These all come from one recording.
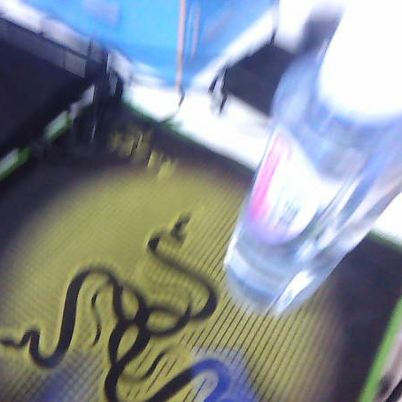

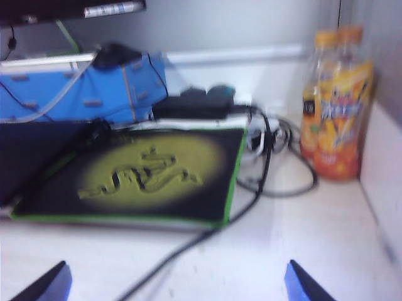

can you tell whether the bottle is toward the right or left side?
Right
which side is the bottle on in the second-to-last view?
Right
